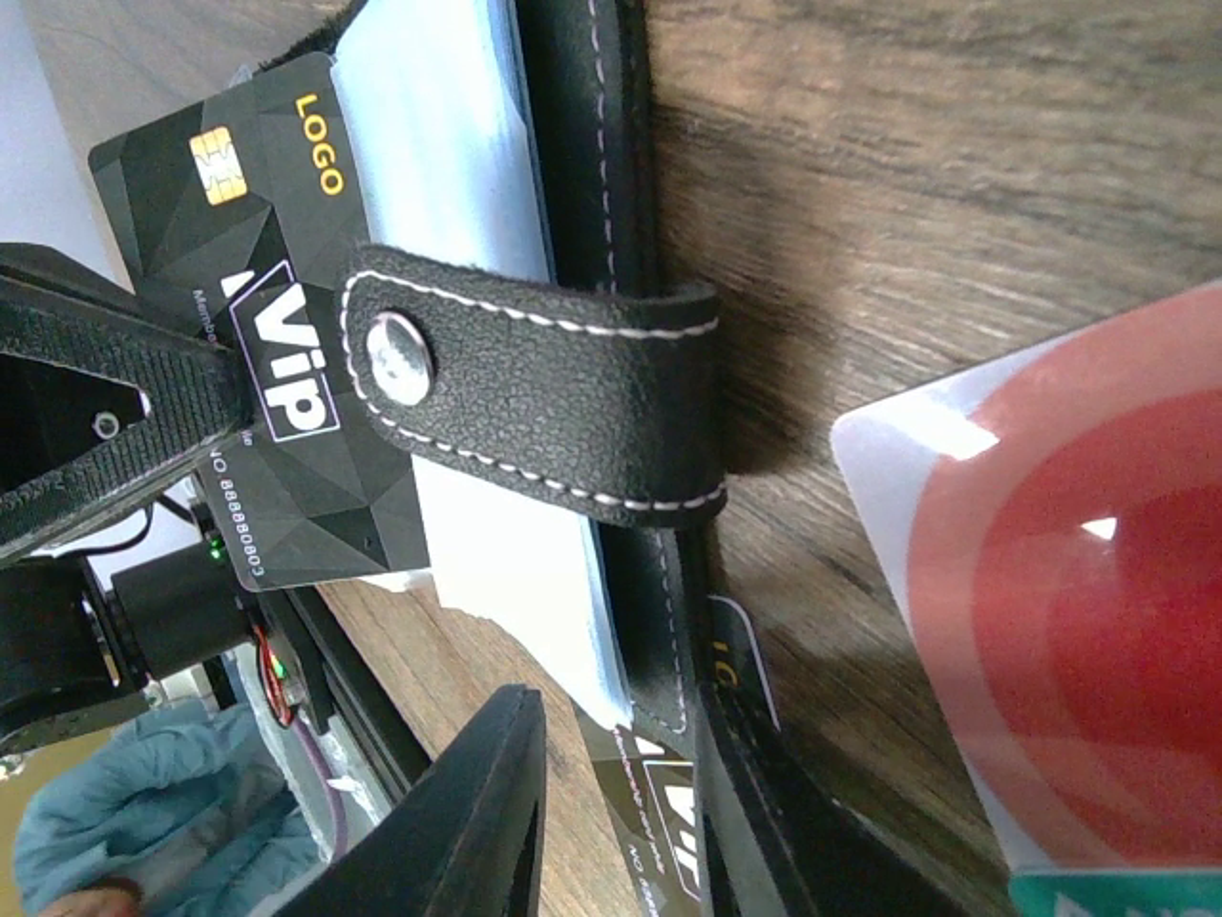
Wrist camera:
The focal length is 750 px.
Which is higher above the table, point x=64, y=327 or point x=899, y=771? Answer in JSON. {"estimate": "point x=64, y=327"}
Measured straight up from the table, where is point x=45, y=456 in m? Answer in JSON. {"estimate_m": 0.062}
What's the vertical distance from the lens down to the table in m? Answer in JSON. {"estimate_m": 0.054}
